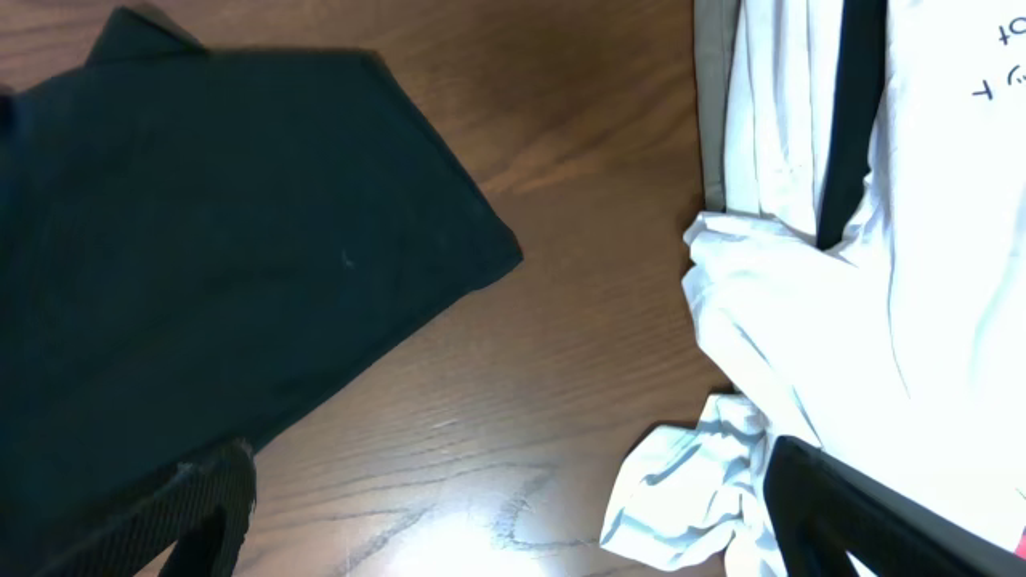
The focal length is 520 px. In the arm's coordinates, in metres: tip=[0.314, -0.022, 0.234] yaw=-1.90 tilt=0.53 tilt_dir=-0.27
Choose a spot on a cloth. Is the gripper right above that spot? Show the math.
Cloth: pixel (860, 334)
Spot straight below the gripper: (522, 376)
Offset right in the image ~ 0.187 m
Offset up in the image ~ 0.028 m
Image right, in the arm's axes = (cos(yaw), sin(yaw)) = (cos(-1.90), sin(-1.90)) = (-0.323, -0.946)
Image up, in the arm's axes = (-sin(yaw), cos(yaw)) = (0.946, -0.323)
Move = offset right * image right + offset up * image up = 0.187 * (-0.323, -0.946) + 0.028 * (0.946, -0.323) = (-0.034, -0.186) m
Goal = tip + move = (0.314, -0.022) + (-0.034, -0.186) = (0.280, -0.208) m
Distance to move = sqrt((-0.034)**2 + (-0.186)**2) = 0.189 m
Lined up (within 0.02 m)? 0.189 >= 0.02, so no
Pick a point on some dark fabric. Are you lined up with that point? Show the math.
Dark fabric: pixel (250, 223)
Spot straight below the gripper: (522, 376)
Offset right in the image ~ -0.184 m
Offset up in the image ~ 0.101 m
Image right, in the arm's axes = (cos(yaw), sin(yaw)) = (cos(-1.90), sin(-1.90)) = (-0.323, -0.946)
Image up, in the arm's axes = (-sin(yaw), cos(yaw)) = (0.946, -0.323)
Move = offset right * image right + offset up * image up = -0.184 * (-0.323, -0.946) + 0.101 * (0.946, -0.323) = (0.155, 0.141) m
Goal = tip + move = (0.314, -0.022) + (0.155, 0.141) = (0.469, 0.119) m
Distance to move = sqrt(0.155**2 + 0.141**2) = 0.210 m
Lined up (within 0.02 m)? 0.210 >= 0.02, so no
